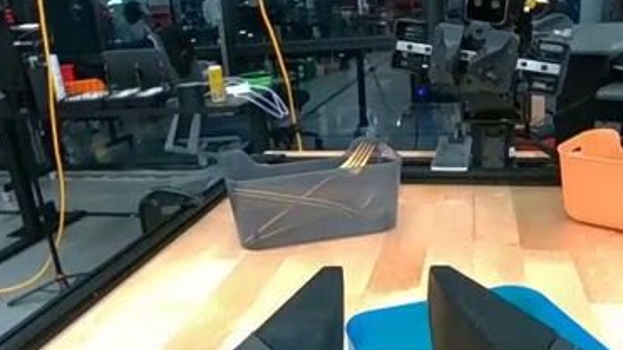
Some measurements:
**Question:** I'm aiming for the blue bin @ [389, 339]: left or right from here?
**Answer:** right

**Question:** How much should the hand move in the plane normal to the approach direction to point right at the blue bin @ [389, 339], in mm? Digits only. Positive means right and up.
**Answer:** 24, -142

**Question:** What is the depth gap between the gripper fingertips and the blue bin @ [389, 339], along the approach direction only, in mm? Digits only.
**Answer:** 185

